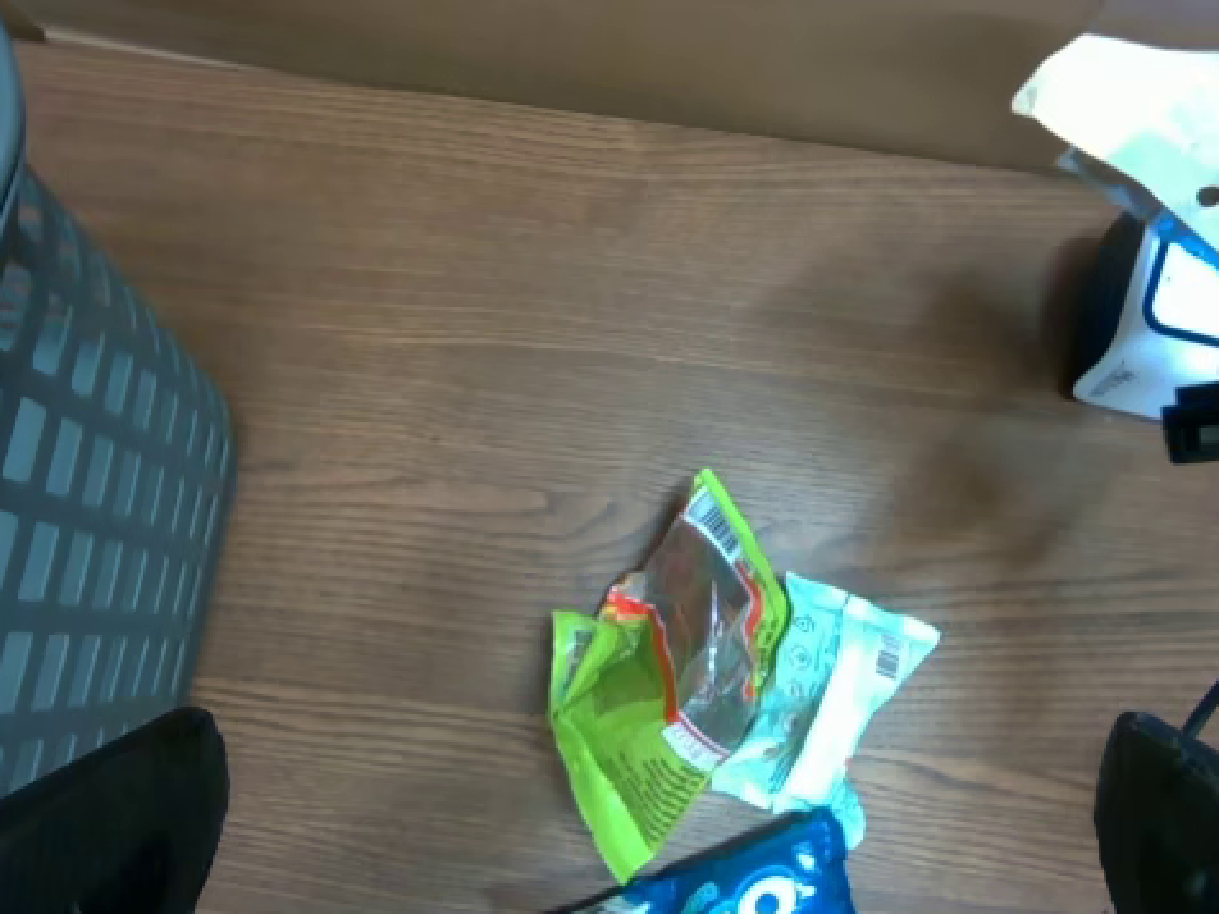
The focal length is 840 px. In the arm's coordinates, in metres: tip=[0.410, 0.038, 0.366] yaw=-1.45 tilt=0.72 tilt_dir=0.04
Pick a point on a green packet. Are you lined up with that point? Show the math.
Green packet: at (661, 664)
Where the gripper would land if lowered vertically: (598, 703)
Offset right in the picture ≈ 0.030 m
Offset up in the picture ≈ 0.020 m
Picture right, in the arm's axes = (cos(yaw), sin(yaw)) = (cos(-1.45), sin(-1.45)) = (0.121, -0.993)
Picture up, in the arm's axes = (-sin(yaw), cos(yaw)) = (0.993, 0.121)
Move = offset right × picture right + offset up × picture up = 0.030 × (0.121, -0.993) + 0.020 × (0.993, 0.121) = (0.023, -0.027) m
Goal = tip + move = (0.410, 0.038) + (0.023, -0.027) = (0.433, 0.011) m
Distance to move = √(0.023² + (-0.027)²) = 0.035 m
Lined up (within 0.02 m)? 0.035 ≥ 0.02, so no
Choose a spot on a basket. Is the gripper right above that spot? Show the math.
Basket: at (29, 426)
Where the gripper would land if lowered vertically: (598, 703)
Offset right in the picture ≈ -0.191 m
Offset up in the picture ≈ 0.087 m
Picture right, in the arm's axes = (cos(yaw), sin(yaw)) = (cos(-1.45), sin(-1.45)) = (0.121, -0.993)
Picture up, in the arm's axes = (-sin(yaw), cos(yaw)) = (0.993, 0.121)
Move = offset right × picture right + offset up × picture up = -0.191 × (0.121, -0.993) + 0.087 × (0.993, 0.121) = (0.063, 0.200) m
Goal = tip + move = (0.410, 0.038) + (0.063, 0.200) = (0.473, 0.238) m
Distance to move = √(0.063² + 0.200²) = 0.210 m
Lined up (within 0.02 m)? 0.210 ≥ 0.02, so no
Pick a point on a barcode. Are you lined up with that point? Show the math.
Barcode: at (702, 513)
Where the gripper would land if lowered vertically: (598, 703)
Offset right in the picture ≈ 0.051 m
Offset up in the picture ≈ 0.096 m
Picture right, in the arm's axes = (cos(yaw), sin(yaw)) = (cos(-1.45), sin(-1.45)) = (0.121, -0.993)
Picture up, in the arm's axes = (-sin(yaw), cos(yaw)) = (0.993, 0.121)
Move = offset right × picture right + offset up × picture up = 0.051 × (0.121, -0.993) + 0.096 × (0.993, 0.121) = (0.101, -0.039) m
Goal = tip + move = (0.410, 0.038) + (0.101, -0.039) = (0.511, -0.001) m
Distance to move = √(0.101² + (-0.039)²) = 0.108 m
Lined up (within 0.02 m)? 0.108 ≥ 0.02, so no
